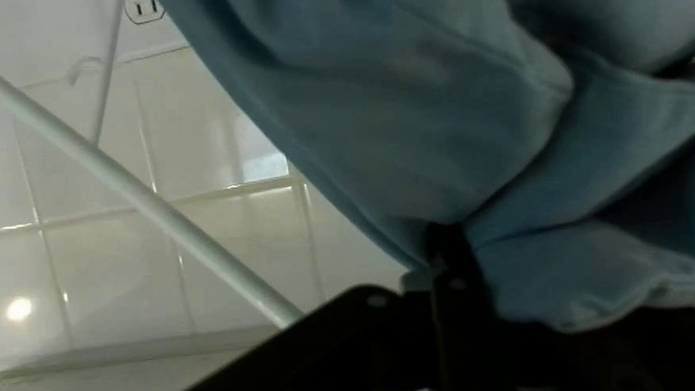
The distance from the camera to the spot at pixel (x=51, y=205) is 481 mm.
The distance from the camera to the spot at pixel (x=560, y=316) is 105 mm.
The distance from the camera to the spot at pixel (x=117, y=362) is 487 mm.
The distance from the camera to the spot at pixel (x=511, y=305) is 114 mm.
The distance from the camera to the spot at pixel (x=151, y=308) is 480 mm.
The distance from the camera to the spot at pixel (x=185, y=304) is 473 mm.
